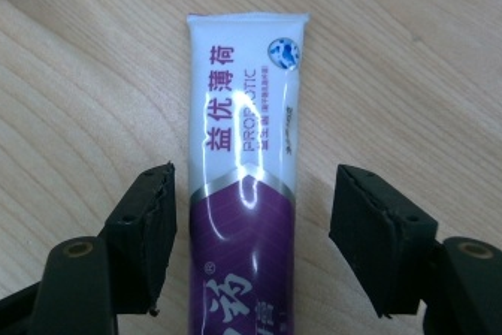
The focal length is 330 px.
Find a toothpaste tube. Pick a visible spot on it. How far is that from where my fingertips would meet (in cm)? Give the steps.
Where the fingertips would meet: pixel (253, 186), depth ~ 11.2 cm
Toothpaste tube: pixel (247, 44), depth ~ 11.4 cm
Forward = object depth - fingertip depth = 11.4 - 11.2 = 0.2 cm
Right of the fingertips ~ -0.2 cm
Down from the fingertips ~ -5.0 cm
Distance = sqrt(forward**2 + right**2 + down**2) = sqrt(0.2**2 + (-0.2)**2 + (-5.0)**2) = 5.0 cm
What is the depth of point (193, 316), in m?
0.096
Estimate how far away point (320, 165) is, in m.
0.122
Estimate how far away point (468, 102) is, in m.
0.125
